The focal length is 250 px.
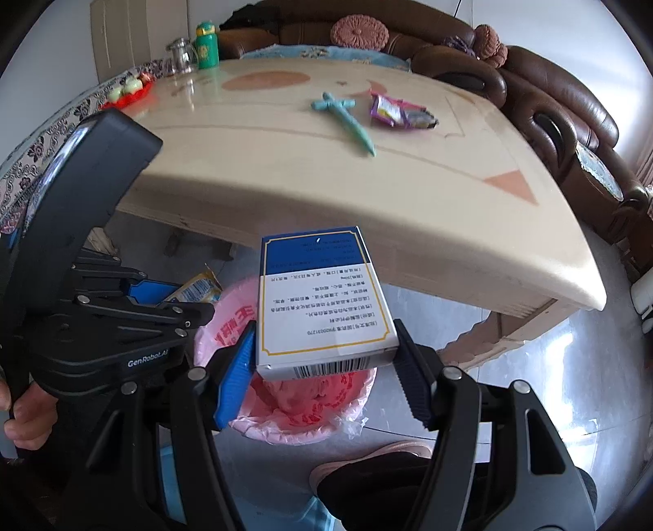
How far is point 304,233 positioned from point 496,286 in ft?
0.69

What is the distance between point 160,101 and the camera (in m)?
0.41

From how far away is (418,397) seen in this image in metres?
0.07

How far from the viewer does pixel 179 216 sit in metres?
0.27

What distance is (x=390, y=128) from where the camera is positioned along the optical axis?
1.010ft

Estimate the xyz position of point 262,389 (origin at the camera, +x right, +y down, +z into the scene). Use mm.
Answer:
(-137, 270, 475)

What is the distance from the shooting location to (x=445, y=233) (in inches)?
7.84

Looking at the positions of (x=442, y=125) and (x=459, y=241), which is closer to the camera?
(x=459, y=241)

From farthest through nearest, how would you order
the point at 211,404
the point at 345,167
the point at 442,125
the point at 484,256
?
1. the point at 442,125
2. the point at 345,167
3. the point at 484,256
4. the point at 211,404

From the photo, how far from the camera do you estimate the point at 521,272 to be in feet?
0.64

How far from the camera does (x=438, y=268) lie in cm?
22.1

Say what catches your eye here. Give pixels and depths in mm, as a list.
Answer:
- teal stick (347, 120): 287 mm
- purple wrapper (403, 112): 350 mm

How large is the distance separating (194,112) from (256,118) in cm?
14.7

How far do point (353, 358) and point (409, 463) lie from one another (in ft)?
1.09

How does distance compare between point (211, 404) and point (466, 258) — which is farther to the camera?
point (466, 258)

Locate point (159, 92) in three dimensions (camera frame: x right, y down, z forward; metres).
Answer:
(-0.483, -0.489, 0.475)

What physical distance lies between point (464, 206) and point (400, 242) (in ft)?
0.28

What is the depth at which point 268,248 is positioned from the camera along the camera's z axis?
0.465 ft
